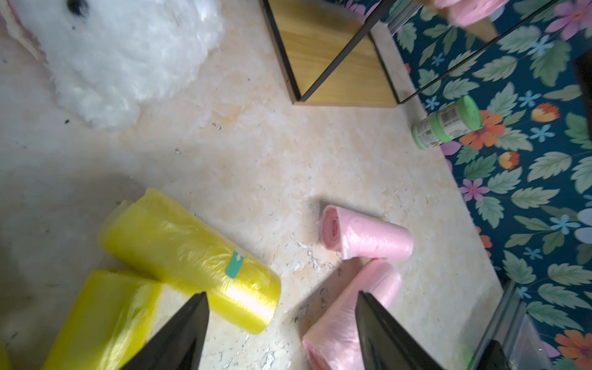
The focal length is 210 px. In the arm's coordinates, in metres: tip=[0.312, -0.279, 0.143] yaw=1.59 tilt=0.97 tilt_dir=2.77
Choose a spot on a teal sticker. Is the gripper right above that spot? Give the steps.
Teal sticker: pixel (235, 264)
Where the gripper would land: (235, 294)
Gap right in the picture ≈ -0.002 m
Gap up in the picture ≈ 0.021 m
Picture right, in the arm's axes = (cos(yaw), sin(yaw)) = (cos(1.59), sin(1.59)) = (-0.019, 1.000)
Picture up, in the arm's axes = (-sin(yaw), cos(yaw)) = (-1.000, -0.019)
Move = gap right · picture right + gap up · picture up = -0.002 · (-0.019, 1.000) + 0.021 · (-1.000, -0.019) = (-0.021, -0.002) m
New position = tip + move = (0.312, -0.279) + (-0.021, -0.002) = (0.291, -0.281) m
Length of the move = √((-0.021)² + (-0.002)²) = 0.021 m
Lined up (within 0.02 m)? 0.021 ≥ 0.02, so no
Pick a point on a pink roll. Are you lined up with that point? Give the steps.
Pink roll: pixel (354, 234)
Where the gripper would land: (235, 294)
Gap right in the picture ≈ 0.137 m
Gap up in the picture ≈ 0.054 m
Picture right, in the arm's axes = (cos(yaw), sin(yaw)) = (cos(1.59), sin(1.59)) = (-0.019, 1.000)
Picture up, in the arm's axes = (-sin(yaw), cos(yaw)) = (-1.000, -0.019)
Move = gap right · picture right + gap up · picture up = 0.137 · (-0.019, 1.000) + 0.054 · (-1.000, -0.019) = (-0.057, 0.136) m
New position = tip + move = (0.312, -0.279) + (-0.057, 0.136) = (0.255, -0.143) m
Length of the move = √((-0.057)² + 0.136²) = 0.147 m
Lined up (within 0.02 m)? 0.147 ≥ 0.02, so no
